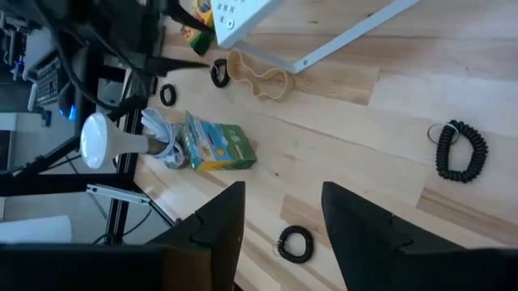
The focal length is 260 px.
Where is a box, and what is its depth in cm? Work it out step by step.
Location: (220, 150)
Edge pixels: (184, 139), (256, 158)
Size in pixels = sqrt((256 - 184)**2 + (158 - 139)**2) = 74 px
Real size ~ 11.2 cm
Depth = focal length * real size / size in pixels = 260 * 11.2 / 74 = 39.4 cm
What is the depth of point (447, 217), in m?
0.25
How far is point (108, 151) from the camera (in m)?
0.42
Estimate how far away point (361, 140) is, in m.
0.30
